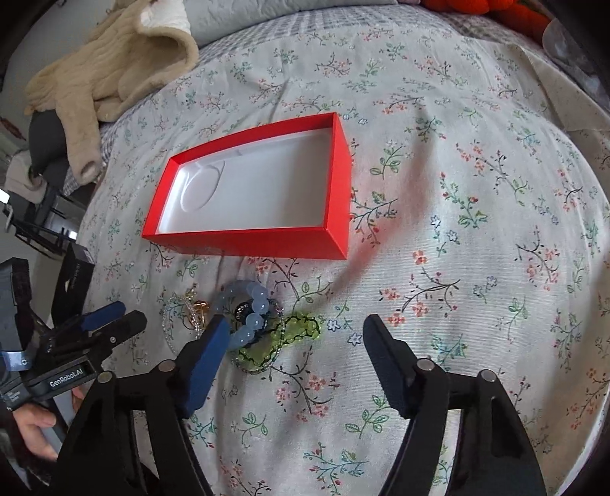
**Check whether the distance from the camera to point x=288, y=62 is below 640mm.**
yes

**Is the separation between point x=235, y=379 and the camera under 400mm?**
yes

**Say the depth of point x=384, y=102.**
203mm

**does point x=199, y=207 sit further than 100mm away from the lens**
yes

